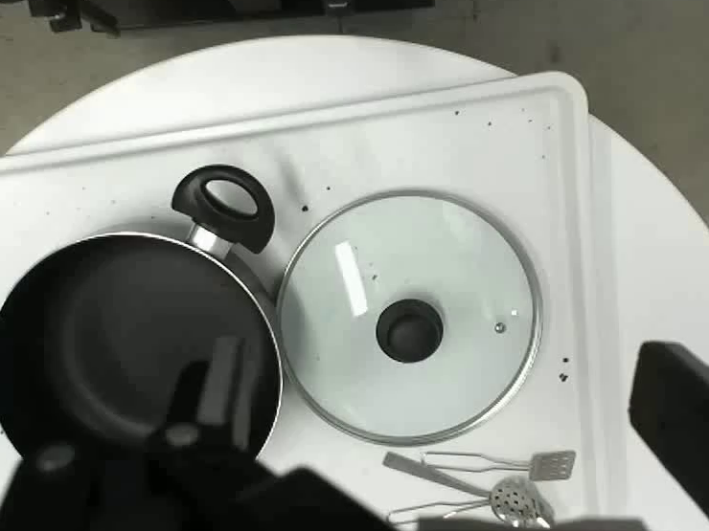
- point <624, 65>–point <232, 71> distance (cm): 95.3
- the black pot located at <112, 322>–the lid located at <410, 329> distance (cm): 28.7
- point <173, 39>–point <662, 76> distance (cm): 90.9
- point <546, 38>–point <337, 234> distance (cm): 85.7
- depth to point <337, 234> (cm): 65.2
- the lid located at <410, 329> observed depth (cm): 63.3
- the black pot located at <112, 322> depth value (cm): 66.7
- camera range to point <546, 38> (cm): 132.5
